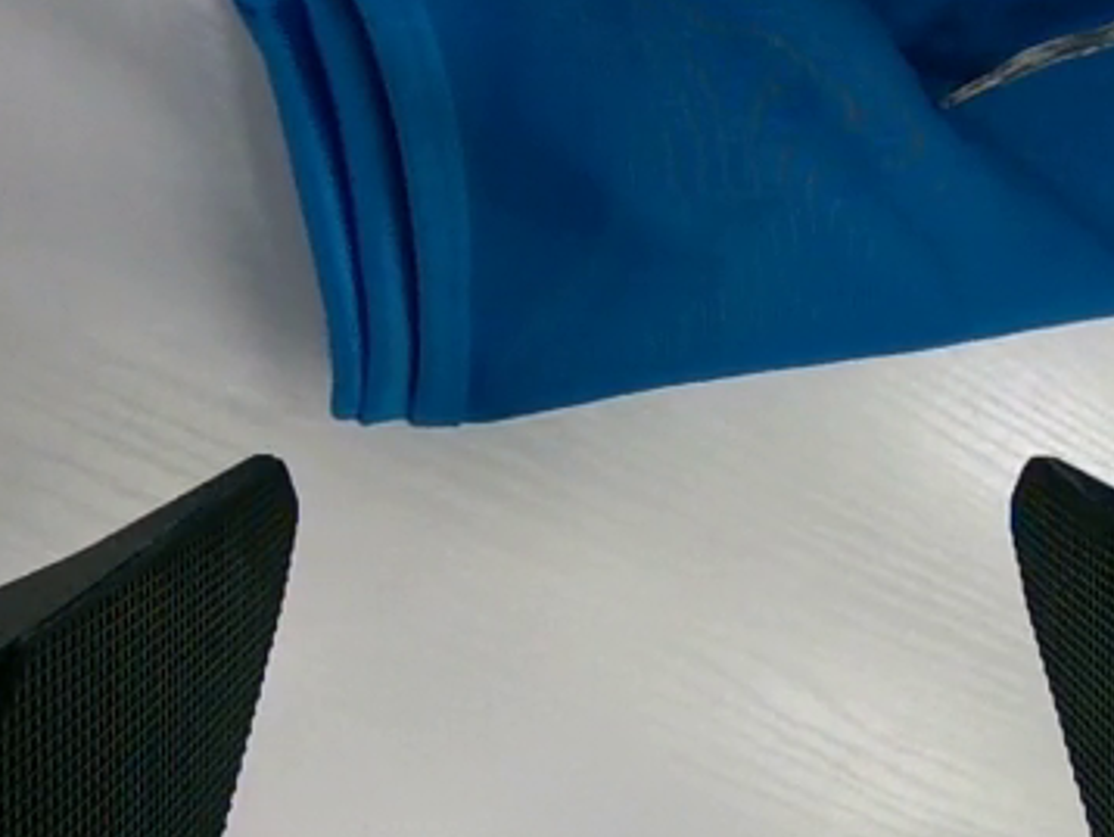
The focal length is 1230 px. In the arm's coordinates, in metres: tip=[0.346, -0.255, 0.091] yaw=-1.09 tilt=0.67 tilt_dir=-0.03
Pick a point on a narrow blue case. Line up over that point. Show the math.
Narrow blue case: at (676, 147)
Spot straight below the gripper: (523, 352)
Error right in the image ≈ 0.028 m
Error up in the image ≈ 0.032 m
Image right, in the arm's axes = (cos(yaw), sin(yaw)) = (cos(-1.09), sin(-1.09)) = (0.462, -0.887)
Image up, in the arm's axes = (-sin(yaw), cos(yaw)) = (0.887, 0.462)
Move = error right × image right + error up × image up = 0.028 × (0.462, -0.887) + 0.032 × (0.887, 0.462) = (0.041, -0.010) m
New position = tip + move = (0.346, -0.255) + (0.041, -0.010) = (0.387, -0.265) m
Length of the move = √(0.041² + (-0.010)²) = 0.042 m
Lined up already (within 0.02 m)? 0.042 ≥ 0.02, so no
